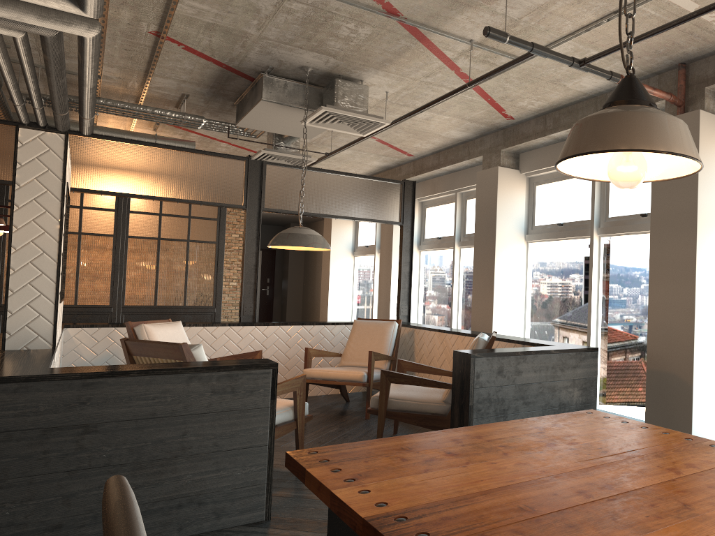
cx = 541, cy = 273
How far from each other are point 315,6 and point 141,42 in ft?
5.74

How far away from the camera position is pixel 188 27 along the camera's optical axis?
4239 mm

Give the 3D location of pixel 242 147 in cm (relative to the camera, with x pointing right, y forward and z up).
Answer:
(-409, 794, 173)

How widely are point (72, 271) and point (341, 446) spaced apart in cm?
696

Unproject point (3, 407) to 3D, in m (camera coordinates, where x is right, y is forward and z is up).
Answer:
(-2.25, 2.43, -0.56)

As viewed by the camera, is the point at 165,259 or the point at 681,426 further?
the point at 165,259

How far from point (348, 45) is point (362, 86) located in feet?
2.38

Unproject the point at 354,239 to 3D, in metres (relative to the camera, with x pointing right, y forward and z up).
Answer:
(-3.65, 11.30, 0.66)

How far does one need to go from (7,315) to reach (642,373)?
4577mm

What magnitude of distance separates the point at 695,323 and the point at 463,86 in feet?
8.17

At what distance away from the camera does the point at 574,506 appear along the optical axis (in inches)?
49.0

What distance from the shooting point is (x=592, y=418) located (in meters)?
2.13

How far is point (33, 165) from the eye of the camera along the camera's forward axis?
3.37 metres

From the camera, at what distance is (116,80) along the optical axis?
5415 mm

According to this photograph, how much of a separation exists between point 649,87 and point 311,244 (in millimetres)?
2932

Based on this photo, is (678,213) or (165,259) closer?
(678,213)

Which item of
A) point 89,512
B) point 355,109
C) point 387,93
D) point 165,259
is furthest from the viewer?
point 165,259

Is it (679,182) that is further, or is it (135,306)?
(135,306)

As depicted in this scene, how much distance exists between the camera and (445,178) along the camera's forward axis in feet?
27.1

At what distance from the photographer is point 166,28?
426cm

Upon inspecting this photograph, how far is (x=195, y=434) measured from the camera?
2.86 meters

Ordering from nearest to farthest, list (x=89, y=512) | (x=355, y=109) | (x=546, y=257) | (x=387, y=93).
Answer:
(x=89, y=512), (x=355, y=109), (x=387, y=93), (x=546, y=257)

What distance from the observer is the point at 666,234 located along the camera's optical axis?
15.1ft
